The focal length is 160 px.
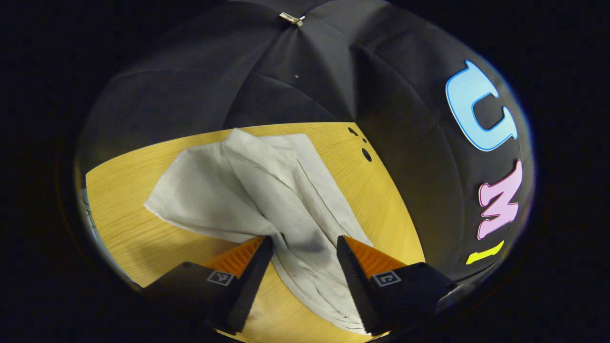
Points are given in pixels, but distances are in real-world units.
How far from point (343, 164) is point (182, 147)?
1.011 feet

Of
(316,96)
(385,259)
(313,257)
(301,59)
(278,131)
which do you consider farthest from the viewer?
(316,96)

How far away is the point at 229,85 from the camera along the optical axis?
36.6 centimetres

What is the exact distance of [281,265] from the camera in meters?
0.133

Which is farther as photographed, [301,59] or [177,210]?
[301,59]

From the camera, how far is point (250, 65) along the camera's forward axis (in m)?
0.336

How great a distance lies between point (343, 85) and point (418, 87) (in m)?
0.286

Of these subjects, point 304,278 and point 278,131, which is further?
point 278,131

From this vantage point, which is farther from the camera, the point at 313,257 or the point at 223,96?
the point at 223,96

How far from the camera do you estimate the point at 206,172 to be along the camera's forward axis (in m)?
0.127

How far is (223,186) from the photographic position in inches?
5.30

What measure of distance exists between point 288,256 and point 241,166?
121 mm

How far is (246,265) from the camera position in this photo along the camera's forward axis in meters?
0.081

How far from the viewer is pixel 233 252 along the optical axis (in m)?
0.096

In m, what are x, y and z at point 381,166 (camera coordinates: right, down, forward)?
(0.287, -0.029, 0.524)

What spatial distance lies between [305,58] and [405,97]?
36.8 centimetres

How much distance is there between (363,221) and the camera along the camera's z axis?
285 mm

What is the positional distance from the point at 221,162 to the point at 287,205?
90mm

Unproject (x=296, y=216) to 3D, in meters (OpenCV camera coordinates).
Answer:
(-0.010, 0.055, 0.168)

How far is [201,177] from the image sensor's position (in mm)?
122

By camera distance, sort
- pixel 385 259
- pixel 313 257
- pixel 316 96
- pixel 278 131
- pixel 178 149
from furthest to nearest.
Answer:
pixel 316 96
pixel 278 131
pixel 313 257
pixel 178 149
pixel 385 259

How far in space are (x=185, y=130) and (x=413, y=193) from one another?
902 millimetres

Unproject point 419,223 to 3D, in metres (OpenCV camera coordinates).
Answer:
(0.497, 0.245, 0.494)
